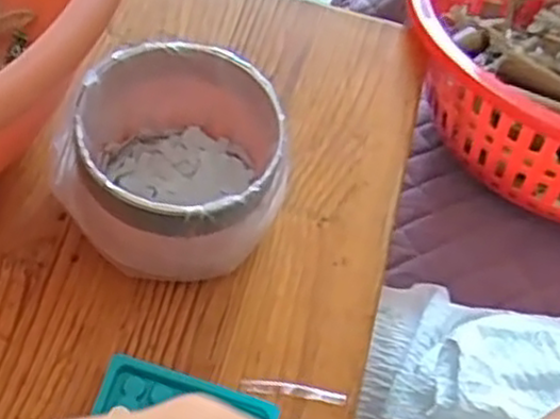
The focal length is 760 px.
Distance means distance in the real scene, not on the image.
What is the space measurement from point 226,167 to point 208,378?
13.0 cm

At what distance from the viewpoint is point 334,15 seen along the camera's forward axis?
23.02 inches

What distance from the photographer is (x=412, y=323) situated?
1.646 ft

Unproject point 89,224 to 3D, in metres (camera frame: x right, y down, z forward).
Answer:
(-0.107, 0.009, 0.419)

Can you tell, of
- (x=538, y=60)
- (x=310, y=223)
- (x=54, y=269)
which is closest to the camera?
(x=54, y=269)

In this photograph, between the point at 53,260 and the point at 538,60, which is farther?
the point at 538,60

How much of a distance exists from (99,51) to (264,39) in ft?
0.402

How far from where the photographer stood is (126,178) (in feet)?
1.516

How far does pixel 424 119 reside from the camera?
2.246ft

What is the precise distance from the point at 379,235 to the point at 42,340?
21.9 cm

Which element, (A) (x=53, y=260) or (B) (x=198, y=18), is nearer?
(A) (x=53, y=260)

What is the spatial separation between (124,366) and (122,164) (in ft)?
0.438

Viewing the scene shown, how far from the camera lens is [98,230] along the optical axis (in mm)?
417

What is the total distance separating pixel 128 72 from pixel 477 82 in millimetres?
235

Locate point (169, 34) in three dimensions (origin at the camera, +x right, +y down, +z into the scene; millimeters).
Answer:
(-81, -127, 552)

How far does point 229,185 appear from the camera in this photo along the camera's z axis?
0.470 metres

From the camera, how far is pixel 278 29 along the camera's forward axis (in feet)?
1.879

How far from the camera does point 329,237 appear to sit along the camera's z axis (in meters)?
0.487

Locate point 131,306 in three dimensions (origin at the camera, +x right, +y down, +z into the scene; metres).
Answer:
(-0.087, 0.058, 0.440)

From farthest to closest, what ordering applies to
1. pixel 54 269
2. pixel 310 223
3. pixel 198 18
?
pixel 198 18
pixel 310 223
pixel 54 269

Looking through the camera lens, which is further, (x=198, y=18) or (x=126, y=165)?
(x=198, y=18)

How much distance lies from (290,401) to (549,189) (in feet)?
0.851

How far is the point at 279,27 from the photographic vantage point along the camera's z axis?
574 millimetres
